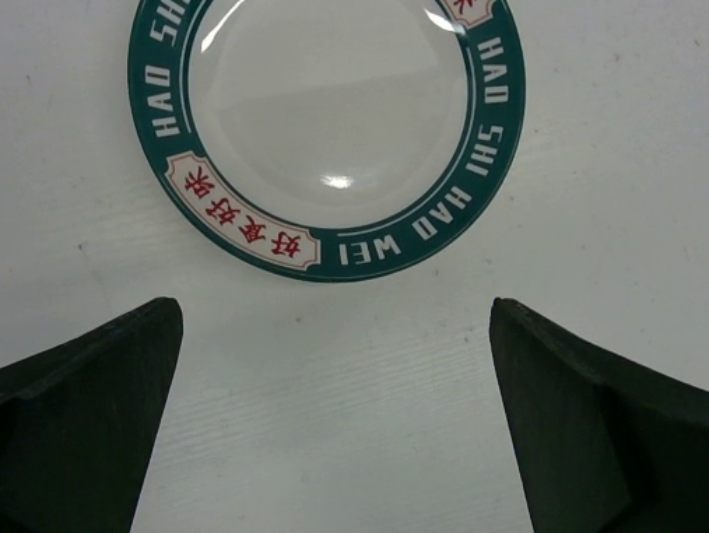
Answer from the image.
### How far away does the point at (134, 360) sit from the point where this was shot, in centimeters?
~12.0 centimeters

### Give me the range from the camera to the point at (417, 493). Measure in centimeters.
~32.9 centimeters

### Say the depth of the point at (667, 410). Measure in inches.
~2.9 inches

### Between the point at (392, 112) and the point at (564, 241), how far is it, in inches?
~5.2 inches

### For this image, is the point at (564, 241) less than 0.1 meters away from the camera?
No

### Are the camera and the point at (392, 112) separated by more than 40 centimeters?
No

